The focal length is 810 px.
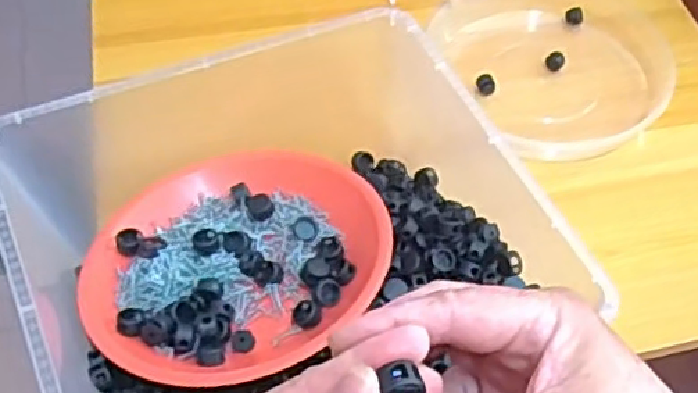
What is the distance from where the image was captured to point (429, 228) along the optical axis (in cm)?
57.5

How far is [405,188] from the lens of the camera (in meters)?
0.64

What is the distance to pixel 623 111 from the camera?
2.578 feet

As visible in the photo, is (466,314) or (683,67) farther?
(683,67)

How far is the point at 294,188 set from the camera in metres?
0.61

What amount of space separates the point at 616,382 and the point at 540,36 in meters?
0.64

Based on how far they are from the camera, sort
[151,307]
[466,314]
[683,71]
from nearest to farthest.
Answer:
[466,314] < [151,307] < [683,71]

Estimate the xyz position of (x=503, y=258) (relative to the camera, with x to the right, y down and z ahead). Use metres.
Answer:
(0.106, 0.043, 0.547)

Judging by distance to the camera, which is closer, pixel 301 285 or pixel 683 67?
pixel 301 285

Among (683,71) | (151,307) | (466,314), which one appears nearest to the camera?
(466,314)

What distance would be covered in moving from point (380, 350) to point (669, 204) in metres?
0.50

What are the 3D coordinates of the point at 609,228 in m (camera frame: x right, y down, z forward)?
(0.225, 0.027, 0.678)

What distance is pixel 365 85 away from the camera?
2.301ft

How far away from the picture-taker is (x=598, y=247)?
26.50 inches

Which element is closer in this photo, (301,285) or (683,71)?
(301,285)

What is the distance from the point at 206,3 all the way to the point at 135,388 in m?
0.56

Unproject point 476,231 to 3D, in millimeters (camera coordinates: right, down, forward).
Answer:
(90, 24, 564)

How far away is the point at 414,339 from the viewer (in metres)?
0.27

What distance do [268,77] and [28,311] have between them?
0.31 meters

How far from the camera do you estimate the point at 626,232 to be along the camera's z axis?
2.221ft

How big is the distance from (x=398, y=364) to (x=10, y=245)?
322 mm

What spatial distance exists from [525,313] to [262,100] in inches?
18.92

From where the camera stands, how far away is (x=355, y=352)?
0.27 metres
